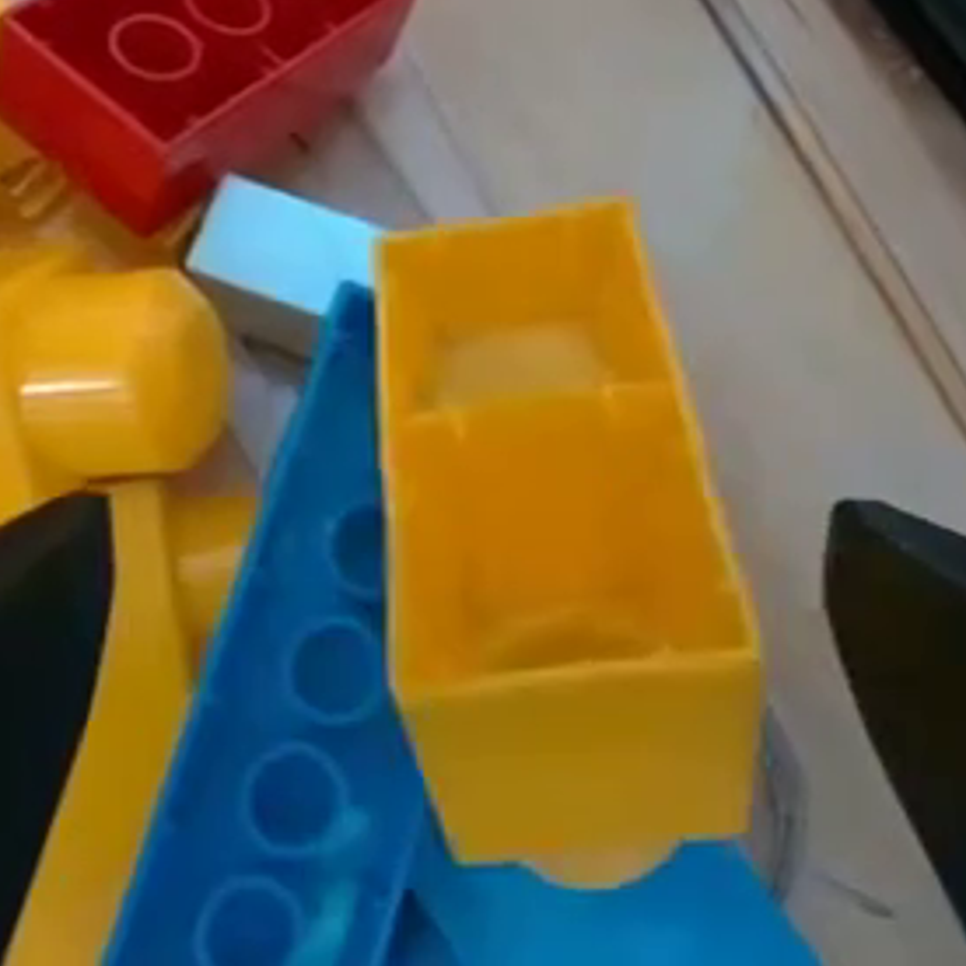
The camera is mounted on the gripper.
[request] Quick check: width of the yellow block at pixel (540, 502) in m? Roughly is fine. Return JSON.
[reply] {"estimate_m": 0.03}
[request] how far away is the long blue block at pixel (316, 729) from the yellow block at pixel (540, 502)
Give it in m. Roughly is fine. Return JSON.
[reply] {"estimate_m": 0.04}
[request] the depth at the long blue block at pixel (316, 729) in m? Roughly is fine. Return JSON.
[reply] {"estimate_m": 0.14}
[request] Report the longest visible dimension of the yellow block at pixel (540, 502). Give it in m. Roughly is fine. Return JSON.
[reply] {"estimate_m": 0.07}
